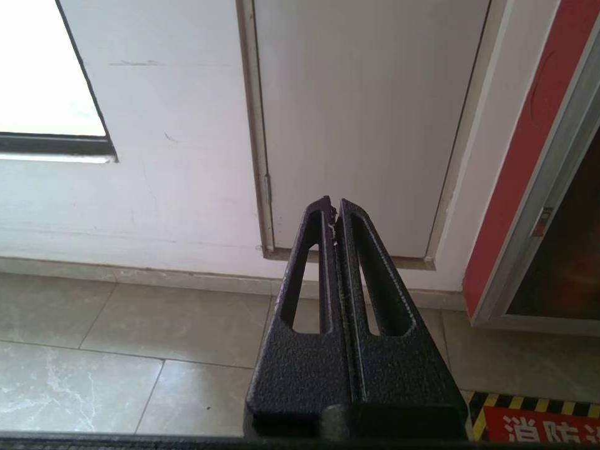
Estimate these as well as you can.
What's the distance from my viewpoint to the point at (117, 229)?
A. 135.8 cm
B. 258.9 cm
A
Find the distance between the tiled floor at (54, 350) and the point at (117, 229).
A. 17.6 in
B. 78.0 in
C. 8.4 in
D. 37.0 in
A
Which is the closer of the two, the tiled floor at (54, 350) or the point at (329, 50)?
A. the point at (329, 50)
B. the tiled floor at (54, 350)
A
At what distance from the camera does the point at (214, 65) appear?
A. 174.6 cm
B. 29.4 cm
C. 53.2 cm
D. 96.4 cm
D
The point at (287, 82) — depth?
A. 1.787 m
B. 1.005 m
B
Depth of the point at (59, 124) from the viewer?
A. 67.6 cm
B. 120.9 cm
B
